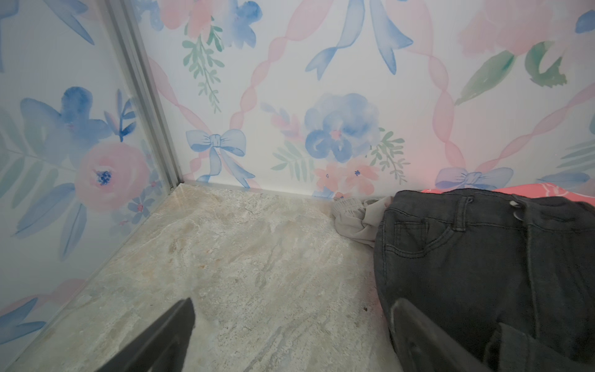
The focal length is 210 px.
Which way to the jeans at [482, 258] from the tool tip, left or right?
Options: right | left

right

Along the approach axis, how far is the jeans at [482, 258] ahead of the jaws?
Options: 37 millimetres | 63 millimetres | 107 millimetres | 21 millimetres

107 millimetres

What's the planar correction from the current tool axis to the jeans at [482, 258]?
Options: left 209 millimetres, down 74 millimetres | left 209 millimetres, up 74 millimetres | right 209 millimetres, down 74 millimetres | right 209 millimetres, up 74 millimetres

right 209 millimetres, down 74 millimetres

